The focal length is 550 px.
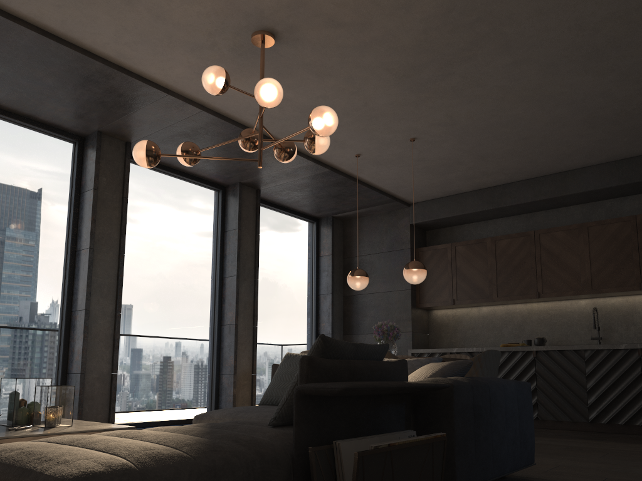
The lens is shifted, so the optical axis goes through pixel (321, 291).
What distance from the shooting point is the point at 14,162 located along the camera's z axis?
516 cm

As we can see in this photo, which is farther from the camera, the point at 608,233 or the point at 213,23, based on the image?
the point at 608,233

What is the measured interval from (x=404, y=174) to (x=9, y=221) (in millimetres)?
4337

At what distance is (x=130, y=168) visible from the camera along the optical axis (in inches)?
241

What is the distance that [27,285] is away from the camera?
16.9 ft

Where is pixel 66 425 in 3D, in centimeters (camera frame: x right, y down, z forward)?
(-139, 74, 303)

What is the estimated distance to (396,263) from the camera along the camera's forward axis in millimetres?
8025

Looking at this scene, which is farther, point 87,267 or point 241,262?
point 241,262

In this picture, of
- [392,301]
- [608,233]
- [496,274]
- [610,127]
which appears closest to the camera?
[610,127]

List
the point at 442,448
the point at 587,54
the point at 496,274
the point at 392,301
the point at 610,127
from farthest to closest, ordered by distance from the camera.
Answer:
the point at 392,301 > the point at 496,274 > the point at 610,127 > the point at 587,54 > the point at 442,448

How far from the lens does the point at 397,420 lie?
8.62ft

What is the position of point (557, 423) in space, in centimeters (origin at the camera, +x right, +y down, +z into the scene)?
(270, 151, 633)

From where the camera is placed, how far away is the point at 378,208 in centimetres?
809

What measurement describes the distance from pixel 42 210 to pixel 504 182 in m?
5.37

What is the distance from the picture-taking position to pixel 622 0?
11.9ft

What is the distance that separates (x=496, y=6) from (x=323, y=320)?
5.30 meters

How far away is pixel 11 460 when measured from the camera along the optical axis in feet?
5.71

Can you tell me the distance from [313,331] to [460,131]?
3.83 m

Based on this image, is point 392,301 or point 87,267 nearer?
point 87,267

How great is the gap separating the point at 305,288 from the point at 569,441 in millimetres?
4284

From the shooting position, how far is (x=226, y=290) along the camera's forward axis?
272 inches

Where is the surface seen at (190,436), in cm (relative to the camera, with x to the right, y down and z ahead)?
(-49, 54, 207)

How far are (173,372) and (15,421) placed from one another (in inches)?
131
